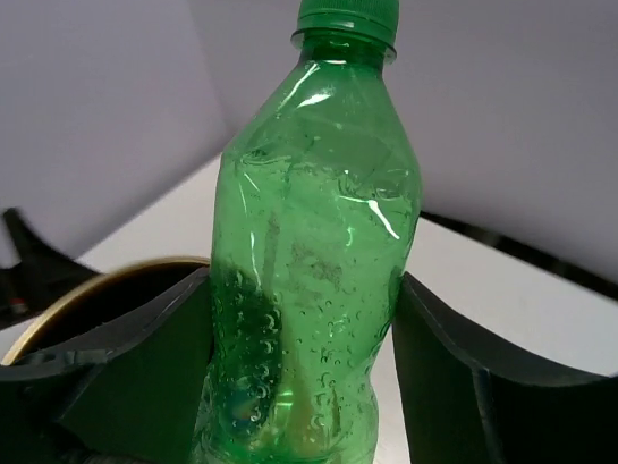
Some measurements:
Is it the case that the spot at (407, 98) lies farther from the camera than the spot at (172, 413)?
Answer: yes
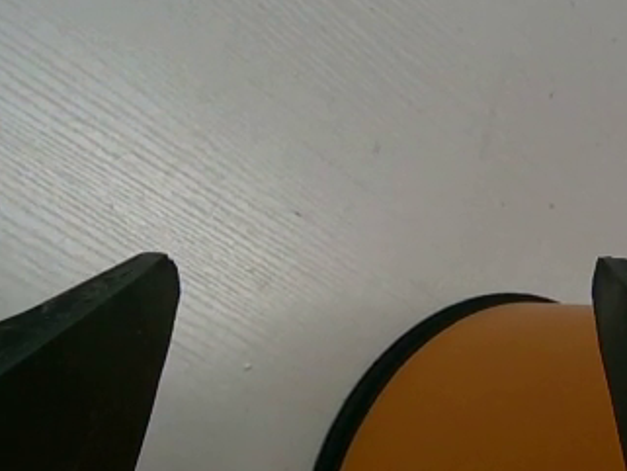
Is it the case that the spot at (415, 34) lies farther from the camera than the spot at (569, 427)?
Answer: yes
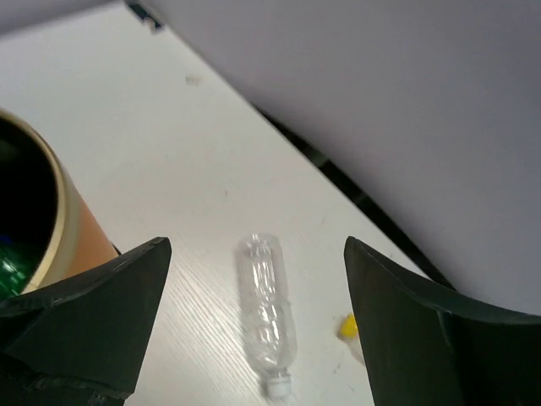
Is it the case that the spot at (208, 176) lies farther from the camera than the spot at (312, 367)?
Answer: yes
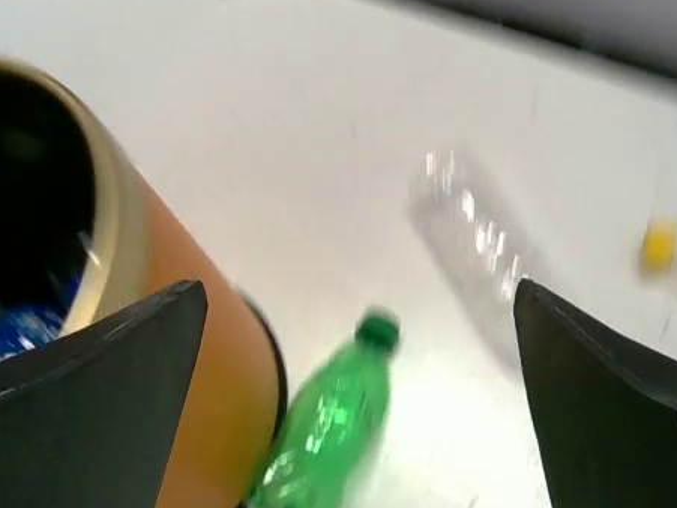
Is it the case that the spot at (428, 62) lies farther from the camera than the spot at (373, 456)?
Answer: yes
